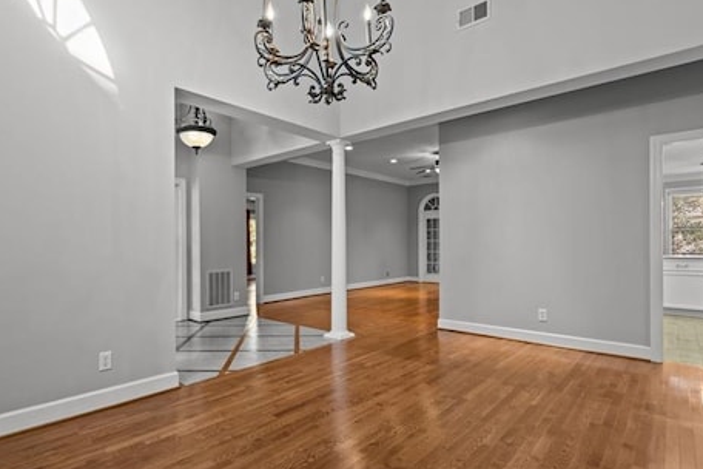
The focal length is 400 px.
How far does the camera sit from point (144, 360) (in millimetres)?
3008

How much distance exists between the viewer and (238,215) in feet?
22.3

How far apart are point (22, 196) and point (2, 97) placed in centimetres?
62

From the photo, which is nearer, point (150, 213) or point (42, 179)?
point (42, 179)

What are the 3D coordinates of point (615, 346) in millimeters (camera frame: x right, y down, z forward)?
(2653, 1150, 4414)

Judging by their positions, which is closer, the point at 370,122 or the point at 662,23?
the point at 662,23

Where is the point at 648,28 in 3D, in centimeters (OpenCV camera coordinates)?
(220, -154, 336)

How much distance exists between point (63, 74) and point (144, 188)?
3.06 ft

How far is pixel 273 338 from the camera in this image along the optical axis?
504 centimetres

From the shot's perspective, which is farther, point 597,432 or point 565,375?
point 565,375

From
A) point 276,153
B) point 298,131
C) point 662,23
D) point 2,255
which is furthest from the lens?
point 276,153

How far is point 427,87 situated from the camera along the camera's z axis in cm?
445

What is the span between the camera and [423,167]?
32.6 ft

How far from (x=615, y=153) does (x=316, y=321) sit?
423 centimetres

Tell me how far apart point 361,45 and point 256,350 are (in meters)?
3.91

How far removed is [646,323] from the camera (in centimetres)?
428

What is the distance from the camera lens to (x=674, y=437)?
105 inches

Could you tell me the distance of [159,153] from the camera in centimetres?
317

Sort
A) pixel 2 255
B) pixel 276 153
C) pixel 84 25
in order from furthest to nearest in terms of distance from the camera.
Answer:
1. pixel 276 153
2. pixel 84 25
3. pixel 2 255

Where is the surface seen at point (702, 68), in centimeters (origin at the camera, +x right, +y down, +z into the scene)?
(310, -148, 407)

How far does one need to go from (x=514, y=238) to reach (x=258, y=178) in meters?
4.90

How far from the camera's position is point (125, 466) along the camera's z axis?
203 centimetres

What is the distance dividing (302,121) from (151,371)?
3.04 m
